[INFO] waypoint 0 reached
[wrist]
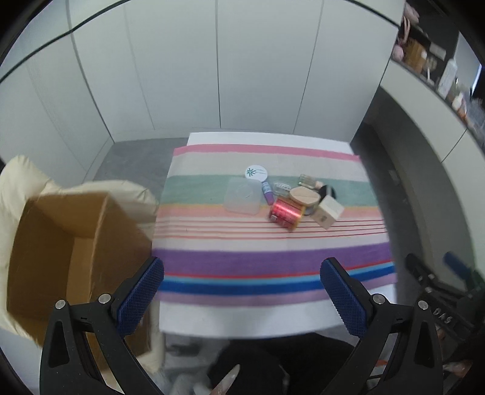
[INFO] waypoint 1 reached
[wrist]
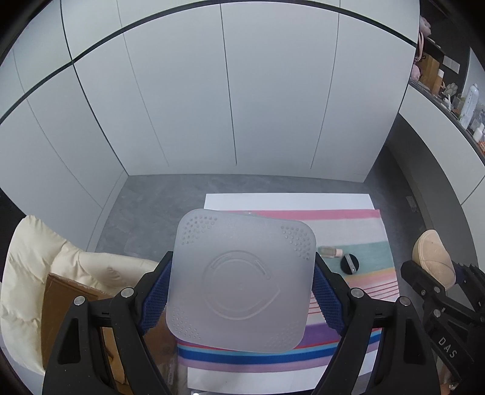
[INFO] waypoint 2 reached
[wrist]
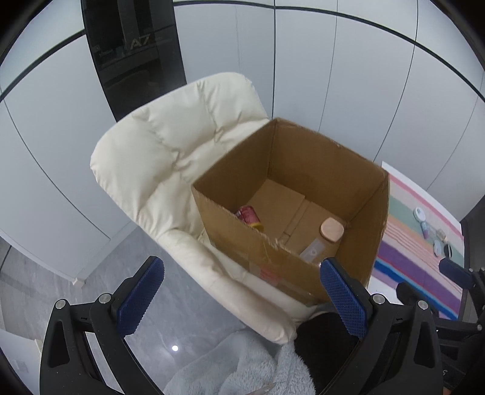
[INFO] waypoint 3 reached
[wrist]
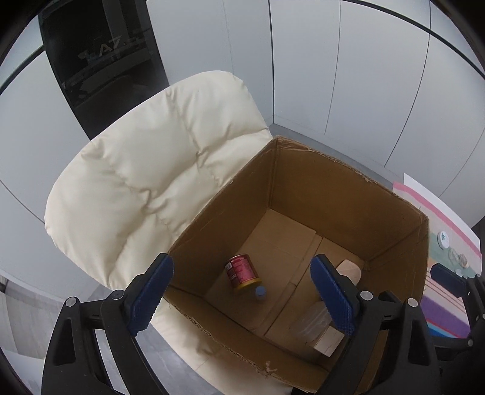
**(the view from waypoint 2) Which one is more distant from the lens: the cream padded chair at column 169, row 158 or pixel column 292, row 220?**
Pixel column 292, row 220

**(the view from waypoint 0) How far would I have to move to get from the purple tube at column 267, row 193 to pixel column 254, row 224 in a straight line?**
0.080 m

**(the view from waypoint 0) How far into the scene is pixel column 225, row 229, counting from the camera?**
0.394 m

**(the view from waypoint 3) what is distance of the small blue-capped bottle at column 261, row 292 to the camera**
0.322 m

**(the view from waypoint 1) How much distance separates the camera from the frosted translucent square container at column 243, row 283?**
0.094 m

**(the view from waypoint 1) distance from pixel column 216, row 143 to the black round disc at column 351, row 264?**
0.904 m

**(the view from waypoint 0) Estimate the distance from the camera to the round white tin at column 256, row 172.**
0.453 m

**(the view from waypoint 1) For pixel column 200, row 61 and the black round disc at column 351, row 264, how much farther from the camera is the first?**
0.230 m

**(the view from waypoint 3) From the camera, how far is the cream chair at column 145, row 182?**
0.311 m

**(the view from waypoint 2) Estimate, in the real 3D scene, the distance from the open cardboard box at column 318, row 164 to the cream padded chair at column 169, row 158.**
0.357 m

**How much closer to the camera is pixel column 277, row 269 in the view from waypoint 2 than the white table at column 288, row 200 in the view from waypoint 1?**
0.246 m

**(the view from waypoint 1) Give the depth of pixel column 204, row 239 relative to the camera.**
0.100 m

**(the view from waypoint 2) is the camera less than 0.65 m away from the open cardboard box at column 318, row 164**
Yep

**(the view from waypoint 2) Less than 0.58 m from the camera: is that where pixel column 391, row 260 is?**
Yep

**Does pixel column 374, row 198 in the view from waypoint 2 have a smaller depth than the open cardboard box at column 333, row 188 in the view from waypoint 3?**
Nope

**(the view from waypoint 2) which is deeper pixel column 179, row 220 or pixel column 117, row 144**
Pixel column 179, row 220

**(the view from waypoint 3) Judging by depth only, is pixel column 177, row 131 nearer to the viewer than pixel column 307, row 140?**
Yep

